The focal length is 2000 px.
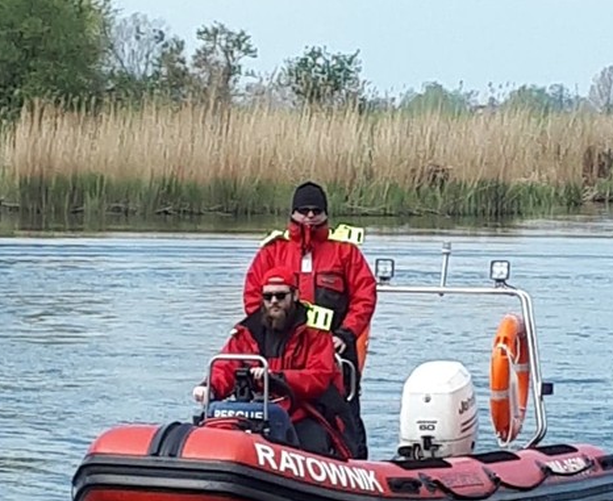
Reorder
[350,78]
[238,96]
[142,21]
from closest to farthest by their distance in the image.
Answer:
[238,96] < [350,78] < [142,21]

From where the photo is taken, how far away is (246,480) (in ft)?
26.4

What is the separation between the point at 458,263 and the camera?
21.3 m

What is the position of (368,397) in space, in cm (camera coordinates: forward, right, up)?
(1334, 42, -98)

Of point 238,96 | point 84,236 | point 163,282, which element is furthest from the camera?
point 238,96

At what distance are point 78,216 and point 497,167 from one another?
21.7ft

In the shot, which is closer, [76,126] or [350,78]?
[76,126]

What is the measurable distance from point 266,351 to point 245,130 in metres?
20.0

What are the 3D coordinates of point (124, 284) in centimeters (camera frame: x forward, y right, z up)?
(2006, -183, -34)

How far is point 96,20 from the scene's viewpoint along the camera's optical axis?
5096 cm

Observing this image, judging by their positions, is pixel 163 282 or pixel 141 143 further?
pixel 141 143

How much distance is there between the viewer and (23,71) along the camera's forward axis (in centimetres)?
4272

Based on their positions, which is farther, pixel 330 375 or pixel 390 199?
pixel 390 199

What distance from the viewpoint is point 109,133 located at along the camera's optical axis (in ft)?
94.1

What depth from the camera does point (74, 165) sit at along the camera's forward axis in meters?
29.0

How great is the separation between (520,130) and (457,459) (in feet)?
73.8

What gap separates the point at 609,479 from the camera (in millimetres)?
10116

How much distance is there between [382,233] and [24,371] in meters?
12.1

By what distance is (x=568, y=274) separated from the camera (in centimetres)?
2128

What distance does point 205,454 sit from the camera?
8.10 metres

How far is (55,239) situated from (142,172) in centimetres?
432

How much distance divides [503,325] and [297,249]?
5.04 ft

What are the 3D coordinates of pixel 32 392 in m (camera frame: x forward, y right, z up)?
(13.42, -1.84, -0.95)
